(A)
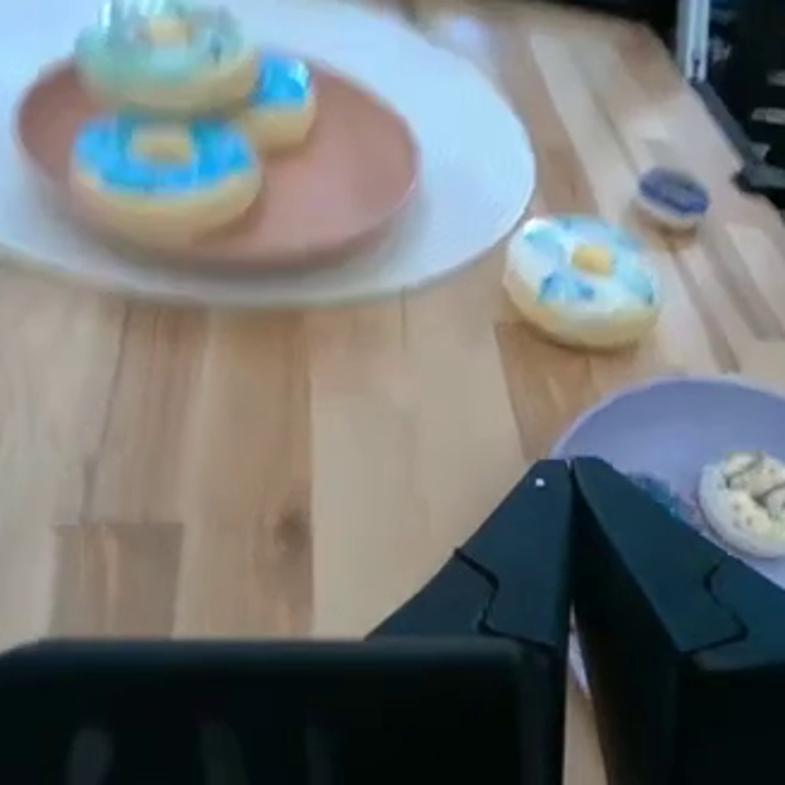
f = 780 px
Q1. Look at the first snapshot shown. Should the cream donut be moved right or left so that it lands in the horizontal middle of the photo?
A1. Left.

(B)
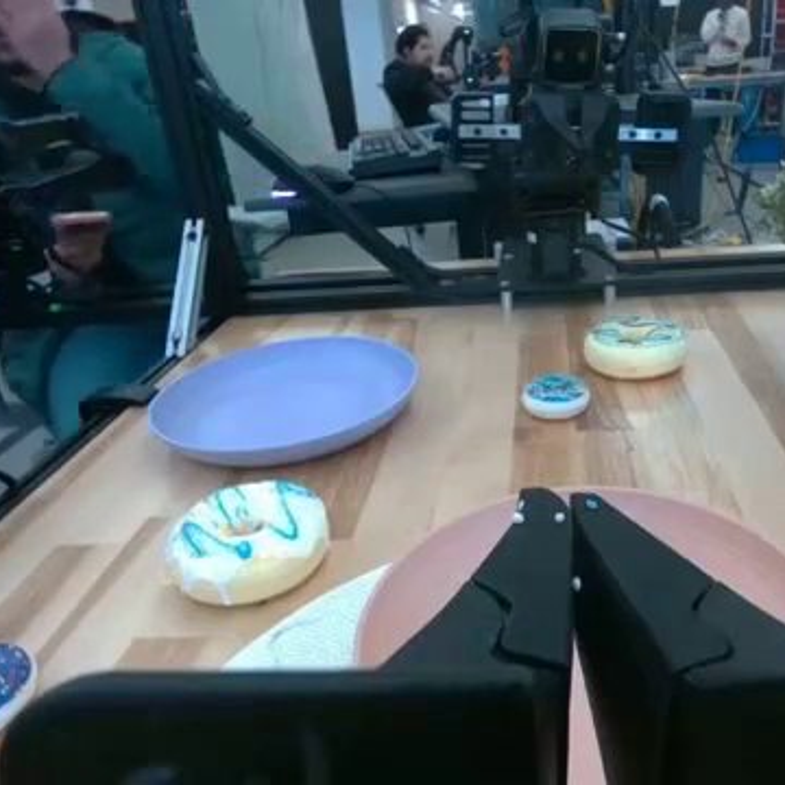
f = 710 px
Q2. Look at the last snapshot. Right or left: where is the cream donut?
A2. Left.

